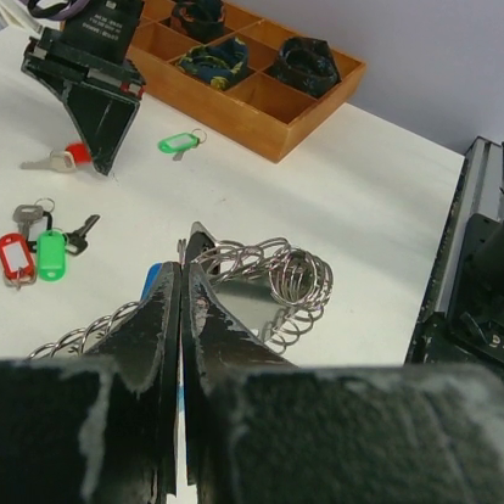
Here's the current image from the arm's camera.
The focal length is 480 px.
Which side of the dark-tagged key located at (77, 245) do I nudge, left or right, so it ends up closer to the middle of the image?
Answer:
left
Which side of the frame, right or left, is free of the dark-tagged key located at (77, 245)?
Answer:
right
